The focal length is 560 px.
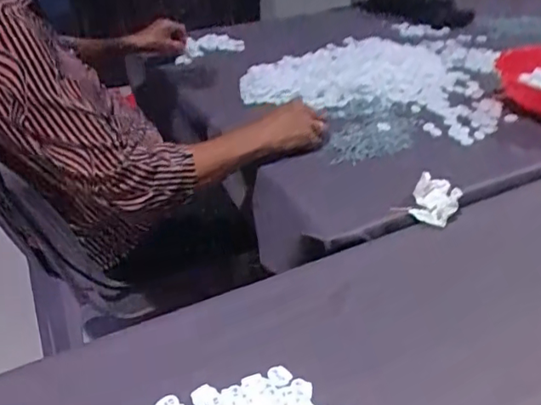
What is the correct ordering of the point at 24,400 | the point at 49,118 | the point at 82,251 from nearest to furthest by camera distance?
1. the point at 24,400
2. the point at 49,118
3. the point at 82,251

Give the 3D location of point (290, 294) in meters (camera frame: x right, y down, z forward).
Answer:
(0.022, 0.100, 0.611)

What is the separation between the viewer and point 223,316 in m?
0.58

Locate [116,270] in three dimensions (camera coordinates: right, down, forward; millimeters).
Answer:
(-244, 107, 896)

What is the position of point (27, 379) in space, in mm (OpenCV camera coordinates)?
(-218, 158, 506)

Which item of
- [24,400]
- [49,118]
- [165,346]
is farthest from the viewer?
[49,118]

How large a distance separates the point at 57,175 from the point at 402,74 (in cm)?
59.6

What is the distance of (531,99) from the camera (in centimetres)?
96.7

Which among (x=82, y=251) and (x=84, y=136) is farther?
(x=82, y=251)

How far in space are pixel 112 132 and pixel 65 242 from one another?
251 mm

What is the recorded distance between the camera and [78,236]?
0.85 metres

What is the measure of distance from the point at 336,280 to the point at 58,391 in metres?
0.31

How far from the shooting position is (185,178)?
2.396ft

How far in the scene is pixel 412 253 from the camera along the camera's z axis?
65.9 centimetres

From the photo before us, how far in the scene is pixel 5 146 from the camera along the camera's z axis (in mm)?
705

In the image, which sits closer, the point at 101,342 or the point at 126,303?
the point at 101,342

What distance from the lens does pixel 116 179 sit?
26.85 inches

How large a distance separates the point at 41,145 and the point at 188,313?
27.1cm

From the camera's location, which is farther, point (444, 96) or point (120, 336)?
point (444, 96)

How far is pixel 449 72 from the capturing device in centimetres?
103.0

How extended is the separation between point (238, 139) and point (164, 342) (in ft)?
1.03

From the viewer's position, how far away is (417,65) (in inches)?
40.23

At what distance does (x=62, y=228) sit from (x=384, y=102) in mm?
548
